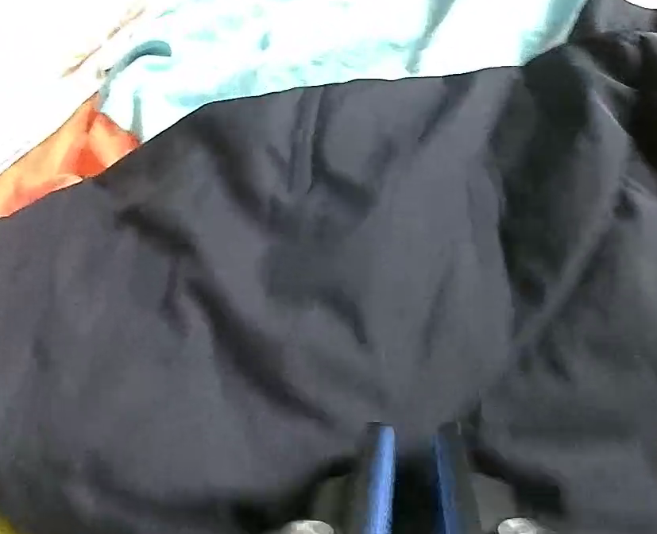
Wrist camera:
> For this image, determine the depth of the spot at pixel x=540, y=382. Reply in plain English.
The z-distance from the camera to the spot at pixel x=540, y=382 is 0.12 meters.
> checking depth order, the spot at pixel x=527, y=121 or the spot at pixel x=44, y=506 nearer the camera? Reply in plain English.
Of the two, the spot at pixel x=527, y=121 and the spot at pixel x=44, y=506, the one nearest the camera is the spot at pixel x=44, y=506.
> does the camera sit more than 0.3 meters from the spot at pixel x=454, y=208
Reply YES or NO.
NO
